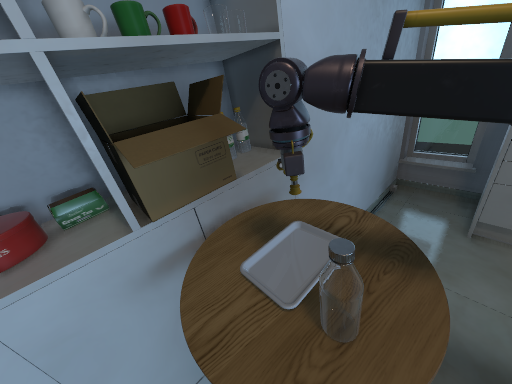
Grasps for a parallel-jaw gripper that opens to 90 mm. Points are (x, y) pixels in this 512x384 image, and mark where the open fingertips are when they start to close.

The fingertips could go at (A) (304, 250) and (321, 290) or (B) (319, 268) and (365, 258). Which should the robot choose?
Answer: B

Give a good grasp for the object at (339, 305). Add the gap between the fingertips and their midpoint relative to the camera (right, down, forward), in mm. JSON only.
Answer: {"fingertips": [[313, 257], [371, 274]], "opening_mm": 81, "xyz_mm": [126, 109, 306]}

